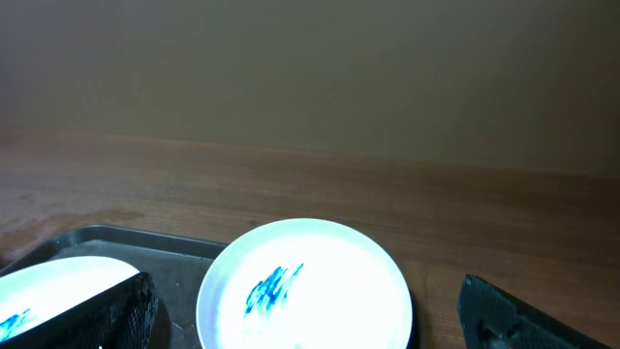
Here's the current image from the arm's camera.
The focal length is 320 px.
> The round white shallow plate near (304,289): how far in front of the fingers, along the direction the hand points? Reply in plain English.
About 157 millimetres along the axis.
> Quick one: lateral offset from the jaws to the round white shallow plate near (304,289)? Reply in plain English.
Roughly 3 millimetres to the left.
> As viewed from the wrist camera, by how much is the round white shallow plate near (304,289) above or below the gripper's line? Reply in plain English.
Shift 156 millimetres down to line up.
